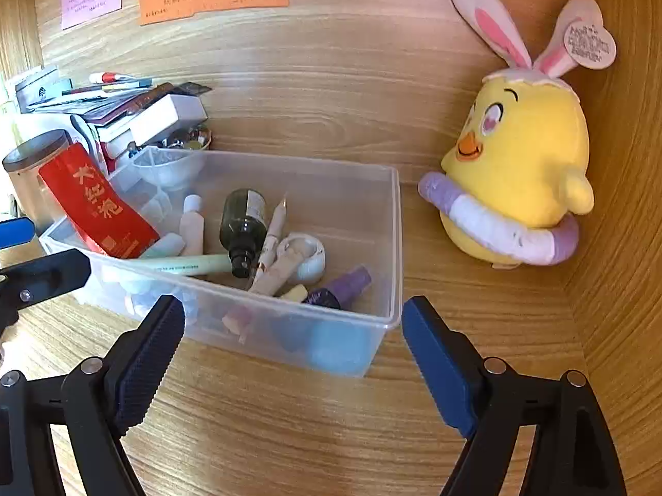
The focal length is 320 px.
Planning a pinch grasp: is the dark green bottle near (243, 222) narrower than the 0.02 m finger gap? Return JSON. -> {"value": false}
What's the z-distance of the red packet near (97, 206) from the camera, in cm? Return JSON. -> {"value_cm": 23.8}
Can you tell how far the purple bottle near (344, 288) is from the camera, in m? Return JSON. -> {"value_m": 0.221}
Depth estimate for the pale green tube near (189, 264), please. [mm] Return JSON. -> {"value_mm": 238}
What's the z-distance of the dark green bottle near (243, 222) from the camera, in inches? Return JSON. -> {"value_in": 10.0}
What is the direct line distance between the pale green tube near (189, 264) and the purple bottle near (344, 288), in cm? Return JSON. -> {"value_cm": 11.9}
